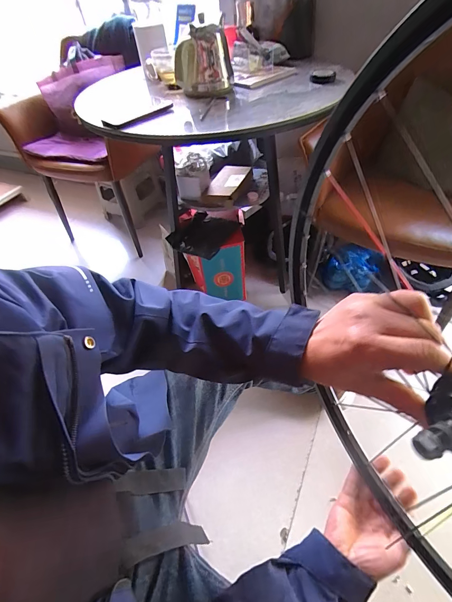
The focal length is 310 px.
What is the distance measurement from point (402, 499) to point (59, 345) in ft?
1.60

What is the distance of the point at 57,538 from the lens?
1.199 ft

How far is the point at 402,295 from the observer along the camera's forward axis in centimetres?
25.9

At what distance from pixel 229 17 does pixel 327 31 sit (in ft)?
1.14

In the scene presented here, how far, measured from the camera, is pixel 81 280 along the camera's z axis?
34.7cm

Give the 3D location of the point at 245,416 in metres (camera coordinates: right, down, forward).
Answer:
(0.061, 0.354, 0.943)

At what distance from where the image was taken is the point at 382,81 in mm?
239

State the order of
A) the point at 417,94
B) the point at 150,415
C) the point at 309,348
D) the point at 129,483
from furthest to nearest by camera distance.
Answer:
the point at 417,94, the point at 150,415, the point at 129,483, the point at 309,348

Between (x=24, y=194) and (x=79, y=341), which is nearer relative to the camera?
(x=79, y=341)

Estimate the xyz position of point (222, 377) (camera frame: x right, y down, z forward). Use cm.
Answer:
(-0.4, 9.0, 36.2)

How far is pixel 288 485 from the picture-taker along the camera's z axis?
0.81 m

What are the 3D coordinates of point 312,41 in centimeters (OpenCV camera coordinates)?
(27.9, -83.5, 98.8)

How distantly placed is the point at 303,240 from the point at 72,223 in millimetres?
1874

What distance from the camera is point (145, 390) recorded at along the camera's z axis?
583 millimetres

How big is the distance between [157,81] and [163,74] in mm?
49

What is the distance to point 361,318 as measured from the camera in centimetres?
26.1

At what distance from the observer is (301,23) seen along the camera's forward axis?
2.910 ft

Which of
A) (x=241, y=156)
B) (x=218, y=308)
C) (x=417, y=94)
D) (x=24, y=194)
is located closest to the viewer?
(x=218, y=308)

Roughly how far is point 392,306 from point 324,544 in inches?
13.30

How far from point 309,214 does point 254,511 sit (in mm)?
771

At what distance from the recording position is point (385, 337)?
24.8 centimetres

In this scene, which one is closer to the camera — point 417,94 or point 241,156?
point 417,94
